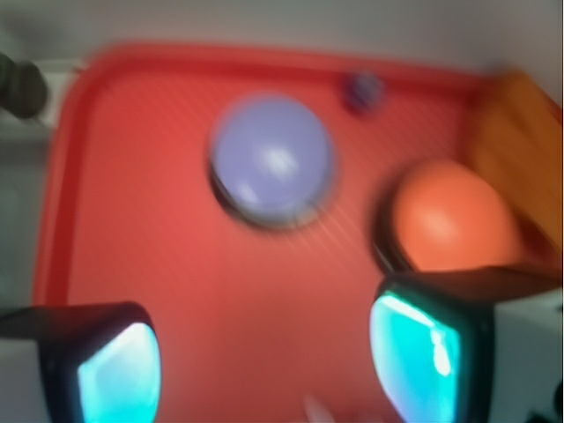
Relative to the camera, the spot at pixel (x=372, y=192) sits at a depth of 20.3 cm.
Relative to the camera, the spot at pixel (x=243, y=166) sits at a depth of 16.9 cm.
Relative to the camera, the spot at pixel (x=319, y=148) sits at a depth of 17.2 cm.
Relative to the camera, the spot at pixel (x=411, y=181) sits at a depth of 17.3 cm.
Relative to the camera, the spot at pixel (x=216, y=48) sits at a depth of 20.2 cm.
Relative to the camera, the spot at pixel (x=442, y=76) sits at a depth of 19.9 cm.
